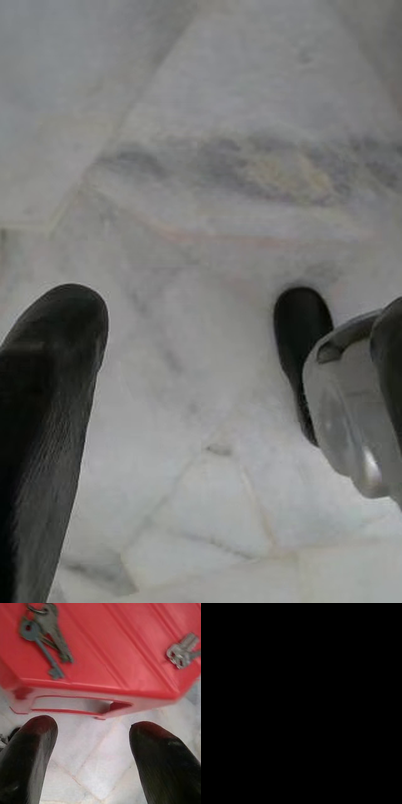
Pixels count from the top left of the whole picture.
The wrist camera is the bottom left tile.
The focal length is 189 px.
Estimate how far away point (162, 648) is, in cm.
22.9
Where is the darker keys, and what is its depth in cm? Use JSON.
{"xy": [44, 632], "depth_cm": 19.1}
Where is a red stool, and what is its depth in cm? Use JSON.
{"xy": [113, 646], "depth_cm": 21.6}
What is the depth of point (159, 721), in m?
0.72
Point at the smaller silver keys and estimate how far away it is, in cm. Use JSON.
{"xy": [182, 649], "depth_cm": 23.4}
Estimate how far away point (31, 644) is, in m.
0.20
